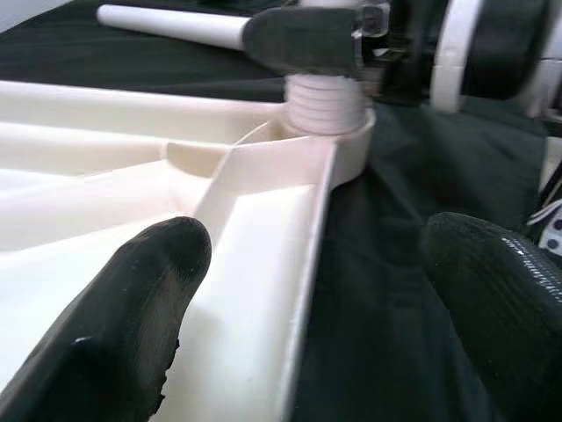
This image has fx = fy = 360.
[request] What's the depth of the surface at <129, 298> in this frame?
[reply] Approximately 0.061 metres.
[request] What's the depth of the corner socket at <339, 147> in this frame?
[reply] Approximately 0.196 metres.
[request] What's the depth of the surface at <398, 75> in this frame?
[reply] Approximately 0.156 metres.
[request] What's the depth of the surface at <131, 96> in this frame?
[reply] Approximately 0.204 metres.
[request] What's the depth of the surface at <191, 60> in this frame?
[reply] Approximately 0.364 metres.
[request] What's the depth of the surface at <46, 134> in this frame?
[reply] Approximately 0.213 metres.
